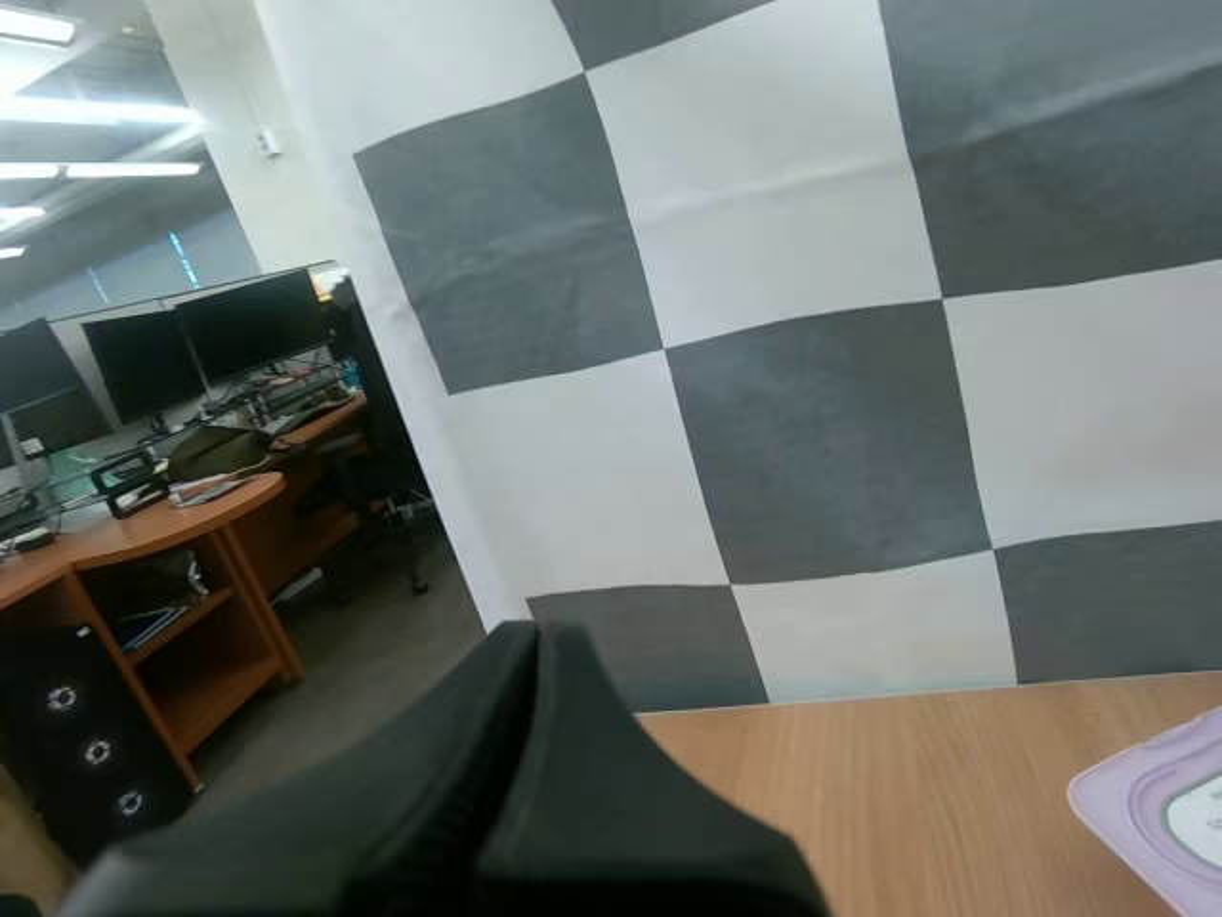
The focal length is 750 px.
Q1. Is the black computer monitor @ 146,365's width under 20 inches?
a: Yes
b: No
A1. a: Yes

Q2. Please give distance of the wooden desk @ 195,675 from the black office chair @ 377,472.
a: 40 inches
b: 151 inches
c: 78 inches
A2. a: 40 inches

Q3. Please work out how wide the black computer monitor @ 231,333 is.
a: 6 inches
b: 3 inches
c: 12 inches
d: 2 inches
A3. c: 12 inches

